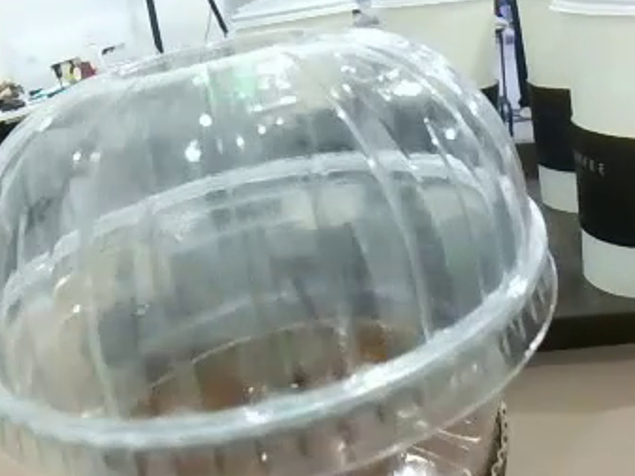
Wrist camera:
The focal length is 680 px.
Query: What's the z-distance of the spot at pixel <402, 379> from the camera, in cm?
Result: Approx. 6.8cm.
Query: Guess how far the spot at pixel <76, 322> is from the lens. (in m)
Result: Approx. 0.073m.
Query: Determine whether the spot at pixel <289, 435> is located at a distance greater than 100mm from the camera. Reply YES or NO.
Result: NO.
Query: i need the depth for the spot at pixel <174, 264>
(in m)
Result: Approx. 0.071m.
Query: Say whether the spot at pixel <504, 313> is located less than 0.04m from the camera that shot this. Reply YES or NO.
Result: NO.
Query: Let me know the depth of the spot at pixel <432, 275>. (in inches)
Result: Approx. 2.9in.
